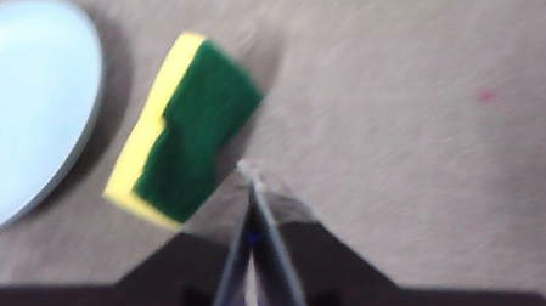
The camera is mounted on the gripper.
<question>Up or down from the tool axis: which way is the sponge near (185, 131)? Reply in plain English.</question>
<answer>Move down.</answer>
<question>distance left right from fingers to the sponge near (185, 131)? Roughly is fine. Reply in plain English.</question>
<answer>It comes to 38 millimeters to the left.</answer>
